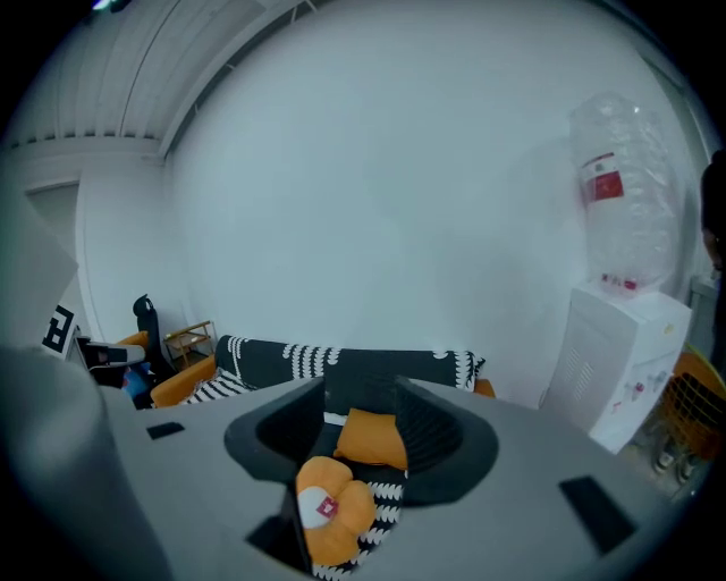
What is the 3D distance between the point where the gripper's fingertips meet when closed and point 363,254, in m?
0.465

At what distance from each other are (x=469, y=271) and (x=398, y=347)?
1.090ft

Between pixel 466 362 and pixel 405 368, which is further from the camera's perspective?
pixel 405 368

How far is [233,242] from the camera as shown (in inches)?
30.30

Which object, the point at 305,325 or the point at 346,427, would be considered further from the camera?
the point at 305,325

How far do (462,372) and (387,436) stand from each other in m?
0.292

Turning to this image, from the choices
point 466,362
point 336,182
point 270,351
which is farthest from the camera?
point 270,351

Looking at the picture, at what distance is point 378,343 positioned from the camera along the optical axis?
596mm

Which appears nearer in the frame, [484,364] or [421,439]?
[421,439]

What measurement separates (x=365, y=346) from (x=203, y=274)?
1.296 m

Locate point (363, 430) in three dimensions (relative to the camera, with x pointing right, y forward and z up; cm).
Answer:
(0.8, 45.9, -42.7)

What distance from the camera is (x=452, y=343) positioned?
0.500 meters

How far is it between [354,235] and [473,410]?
532mm

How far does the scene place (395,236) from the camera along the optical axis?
48.4cm

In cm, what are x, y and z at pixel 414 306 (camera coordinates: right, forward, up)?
(16.6, 51.7, -3.7)

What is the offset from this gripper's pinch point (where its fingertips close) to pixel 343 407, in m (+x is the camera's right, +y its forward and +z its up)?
(-0.064, 0.498, -0.392)

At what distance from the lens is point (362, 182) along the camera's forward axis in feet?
1.547

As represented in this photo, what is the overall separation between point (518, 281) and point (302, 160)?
816mm

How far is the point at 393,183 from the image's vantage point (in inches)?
17.40

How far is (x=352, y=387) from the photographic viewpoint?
1.915ft

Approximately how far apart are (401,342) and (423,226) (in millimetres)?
374

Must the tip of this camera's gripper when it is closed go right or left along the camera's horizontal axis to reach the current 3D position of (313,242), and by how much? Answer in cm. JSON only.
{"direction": "left", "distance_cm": 16.4}

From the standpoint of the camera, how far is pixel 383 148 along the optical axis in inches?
16.45

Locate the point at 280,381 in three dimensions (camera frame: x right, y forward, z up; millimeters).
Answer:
(-391, 739, -421)

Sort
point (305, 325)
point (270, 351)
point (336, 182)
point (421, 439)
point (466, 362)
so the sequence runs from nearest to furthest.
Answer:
point (421, 439) < point (466, 362) < point (336, 182) < point (305, 325) < point (270, 351)

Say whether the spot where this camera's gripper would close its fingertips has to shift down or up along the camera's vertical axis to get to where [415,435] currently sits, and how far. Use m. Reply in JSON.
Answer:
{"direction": "down", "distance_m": 0.027}

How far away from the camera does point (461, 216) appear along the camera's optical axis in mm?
402
